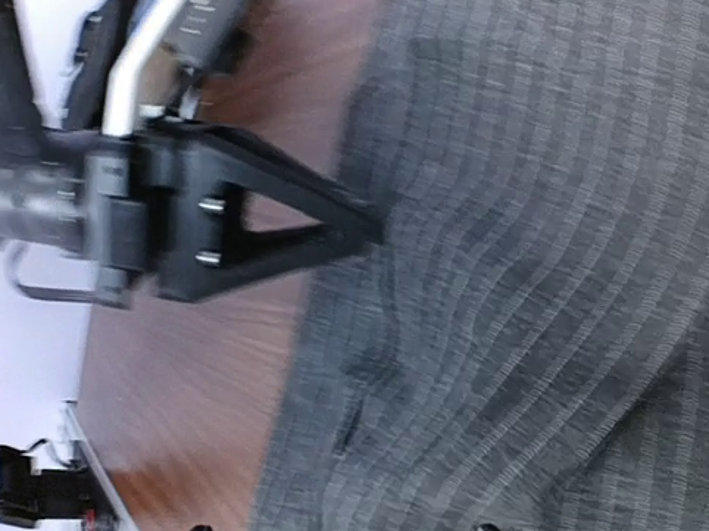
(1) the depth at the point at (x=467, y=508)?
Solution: I'd estimate 164 mm.
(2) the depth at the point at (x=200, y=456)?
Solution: I'd estimate 326 mm.
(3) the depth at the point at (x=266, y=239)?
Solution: I'd estimate 210 mm.
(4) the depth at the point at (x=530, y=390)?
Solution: I'd estimate 158 mm.
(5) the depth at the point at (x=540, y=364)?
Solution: I'd estimate 158 mm.
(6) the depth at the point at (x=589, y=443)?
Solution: I'd estimate 141 mm.
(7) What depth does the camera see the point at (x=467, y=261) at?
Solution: I'd estimate 186 mm.
